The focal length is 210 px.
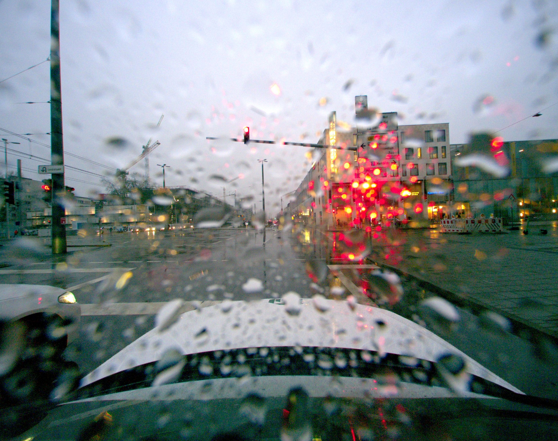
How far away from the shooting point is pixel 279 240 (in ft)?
103

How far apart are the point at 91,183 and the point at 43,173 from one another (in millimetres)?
1764

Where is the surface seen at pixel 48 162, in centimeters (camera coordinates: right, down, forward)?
(-1107, -267, 988)

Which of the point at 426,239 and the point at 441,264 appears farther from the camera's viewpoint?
the point at 426,239

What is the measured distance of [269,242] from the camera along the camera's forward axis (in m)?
14.4

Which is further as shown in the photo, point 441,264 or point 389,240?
point 389,240

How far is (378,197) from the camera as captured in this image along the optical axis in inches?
1745

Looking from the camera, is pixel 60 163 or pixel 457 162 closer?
pixel 60 163

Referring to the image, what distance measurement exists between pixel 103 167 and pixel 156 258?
668 cm

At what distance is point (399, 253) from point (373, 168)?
4364mm

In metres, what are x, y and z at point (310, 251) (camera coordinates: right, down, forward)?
(7.50, 8.59, 56.16)

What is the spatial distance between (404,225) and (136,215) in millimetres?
74579

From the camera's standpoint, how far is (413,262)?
258 inches

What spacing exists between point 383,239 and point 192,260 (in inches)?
467

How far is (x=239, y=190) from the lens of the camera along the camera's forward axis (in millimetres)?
39076

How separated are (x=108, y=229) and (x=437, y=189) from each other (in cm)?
7980

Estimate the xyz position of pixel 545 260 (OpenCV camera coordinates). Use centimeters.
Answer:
(746, 115, 594)

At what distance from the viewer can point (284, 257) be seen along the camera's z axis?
27.1 ft

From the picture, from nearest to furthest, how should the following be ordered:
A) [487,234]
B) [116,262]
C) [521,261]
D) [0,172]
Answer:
[521,261] < [116,262] < [0,172] < [487,234]

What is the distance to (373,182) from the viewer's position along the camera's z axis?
45.8 metres

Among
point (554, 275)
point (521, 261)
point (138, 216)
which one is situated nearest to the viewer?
point (554, 275)

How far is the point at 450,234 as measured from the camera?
52.4 ft

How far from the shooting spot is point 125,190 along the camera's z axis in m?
73.4
